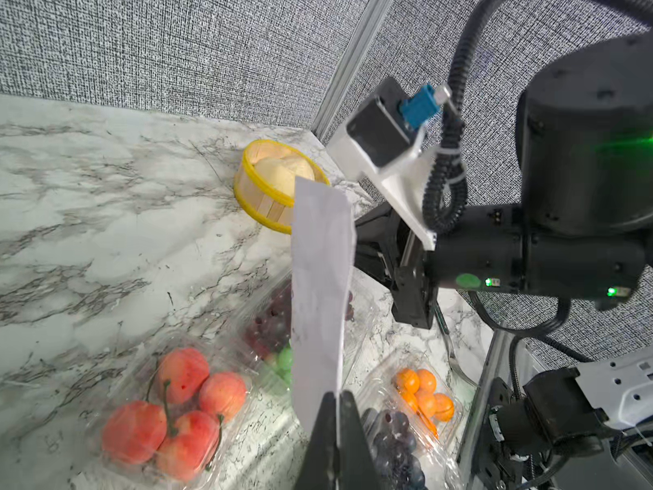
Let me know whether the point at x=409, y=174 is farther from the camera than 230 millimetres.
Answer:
no
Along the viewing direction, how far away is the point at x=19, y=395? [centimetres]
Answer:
20.1 centimetres
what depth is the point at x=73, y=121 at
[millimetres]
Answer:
375 millimetres
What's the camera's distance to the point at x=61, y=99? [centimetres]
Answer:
40.7 centimetres
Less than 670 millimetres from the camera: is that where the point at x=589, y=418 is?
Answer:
yes
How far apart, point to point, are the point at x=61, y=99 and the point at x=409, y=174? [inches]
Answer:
20.7 inches
